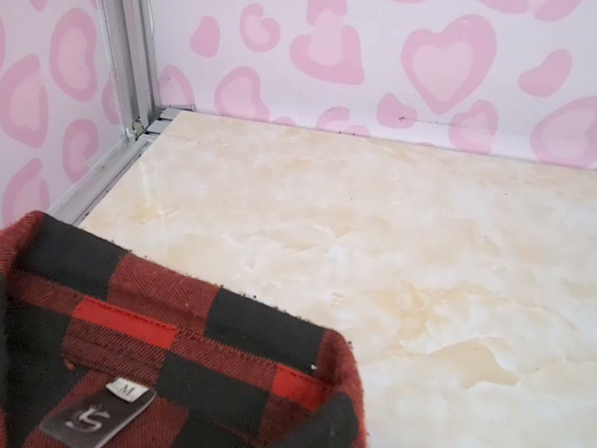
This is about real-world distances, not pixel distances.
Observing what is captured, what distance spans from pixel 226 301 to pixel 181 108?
39.7 centimetres

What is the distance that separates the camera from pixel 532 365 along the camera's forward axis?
9.93 inches

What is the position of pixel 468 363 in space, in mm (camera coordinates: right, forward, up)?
(88, 250, -71)

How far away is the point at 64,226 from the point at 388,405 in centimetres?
16.7

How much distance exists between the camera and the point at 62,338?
0.472 ft

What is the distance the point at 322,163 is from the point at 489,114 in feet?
0.532

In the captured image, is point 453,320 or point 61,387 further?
point 453,320

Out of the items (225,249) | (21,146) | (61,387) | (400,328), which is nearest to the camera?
(61,387)

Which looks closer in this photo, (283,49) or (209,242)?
(209,242)

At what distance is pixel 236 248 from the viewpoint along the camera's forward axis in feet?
1.010

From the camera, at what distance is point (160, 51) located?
0.480 meters

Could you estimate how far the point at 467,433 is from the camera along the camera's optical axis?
217mm

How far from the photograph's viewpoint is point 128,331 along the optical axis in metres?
0.145

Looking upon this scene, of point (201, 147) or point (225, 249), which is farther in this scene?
point (201, 147)

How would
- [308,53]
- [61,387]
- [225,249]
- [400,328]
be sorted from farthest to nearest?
[308,53] > [225,249] > [400,328] > [61,387]

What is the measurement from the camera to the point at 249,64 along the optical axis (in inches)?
18.43

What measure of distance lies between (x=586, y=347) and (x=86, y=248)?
26.2cm

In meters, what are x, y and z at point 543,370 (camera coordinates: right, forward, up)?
(0.127, 0.251, -0.073)

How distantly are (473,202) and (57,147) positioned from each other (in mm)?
352

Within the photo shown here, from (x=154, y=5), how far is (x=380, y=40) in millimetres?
218

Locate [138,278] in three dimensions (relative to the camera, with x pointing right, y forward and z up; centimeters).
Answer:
(-5.5, 14.9, -1.7)

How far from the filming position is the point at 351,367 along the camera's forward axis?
135mm

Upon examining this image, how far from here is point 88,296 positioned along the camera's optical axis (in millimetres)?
149
